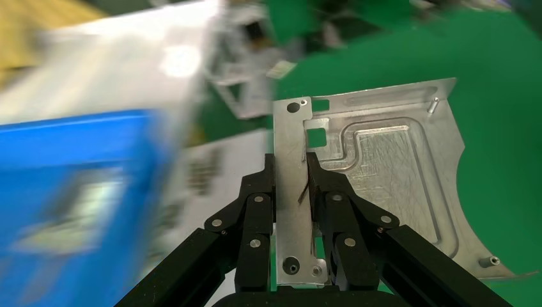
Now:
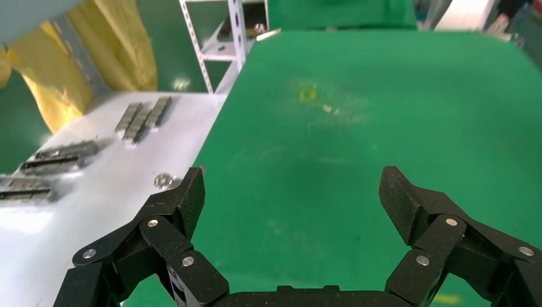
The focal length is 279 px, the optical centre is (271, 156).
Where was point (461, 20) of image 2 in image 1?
out of view
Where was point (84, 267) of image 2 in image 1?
on the gripper
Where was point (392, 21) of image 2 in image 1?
out of view
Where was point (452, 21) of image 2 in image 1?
out of view
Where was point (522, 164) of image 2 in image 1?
out of view
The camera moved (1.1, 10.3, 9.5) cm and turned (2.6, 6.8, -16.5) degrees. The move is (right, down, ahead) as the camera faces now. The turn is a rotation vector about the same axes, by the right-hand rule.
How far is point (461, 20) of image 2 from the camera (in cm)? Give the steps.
Match in image 1: out of view, so can't triangulate
Depth by eye ~ 149.4 cm
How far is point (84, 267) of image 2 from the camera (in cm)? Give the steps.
Match in image 1: it moves with the camera, so can't triangulate
Depth by eye ~ 8.6 cm
